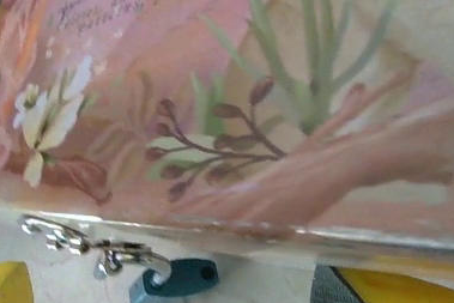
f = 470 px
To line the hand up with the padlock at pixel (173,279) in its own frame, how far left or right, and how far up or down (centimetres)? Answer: 0.1 centimetres right / 5.0 centimetres down
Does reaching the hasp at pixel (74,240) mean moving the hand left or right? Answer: left
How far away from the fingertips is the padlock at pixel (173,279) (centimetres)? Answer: 7.0 centimetres
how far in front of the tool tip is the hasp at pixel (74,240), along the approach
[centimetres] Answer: 2.4 centimetres
